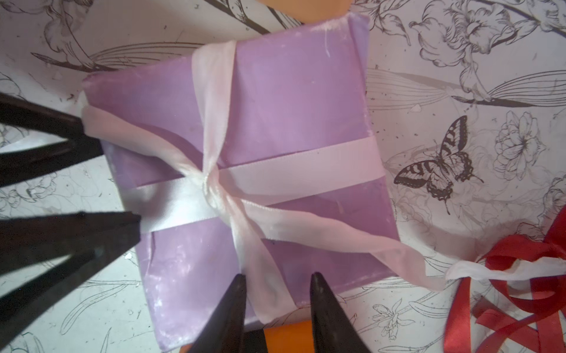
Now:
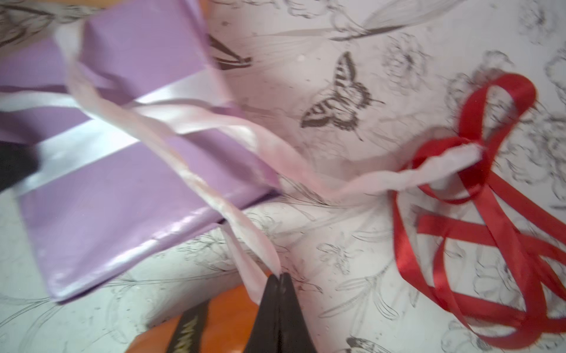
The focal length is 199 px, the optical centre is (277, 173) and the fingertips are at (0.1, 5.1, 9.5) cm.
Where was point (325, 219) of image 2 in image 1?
[389, 282]
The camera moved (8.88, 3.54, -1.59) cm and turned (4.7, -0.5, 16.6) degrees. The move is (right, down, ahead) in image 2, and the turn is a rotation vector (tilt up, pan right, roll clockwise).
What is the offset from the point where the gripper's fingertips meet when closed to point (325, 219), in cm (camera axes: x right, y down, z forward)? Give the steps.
Same point in image 1: (389, 282)
Lens distortion: small
Corrected for the turn = (389, 282) rotated by (-4.7, 0.5, -16.6) degrees = (426, 265)
Shift in x = 426 - 325 = 101 px
Pixels from centre = 426 - 277 = 149 px
Depth = (focal length × move right - pixels from centre × move ahead) / shift = (199 × 8.88 - 149 × (-1.59)) / 101 = (1767.12 - (-236.91)) / 101 = 2004.03 / 101 = 19.8 cm
Right of the camera ≈ 4.7 cm
Down from the camera ≈ 4.4 cm
From the fingertips = (right, down, depth) - fingertips = (4.7, 4.4, 19.8) - (0.1, 5.1, 9.5) = (4.6, -0.7, 10.3) cm
Between the fingers? no
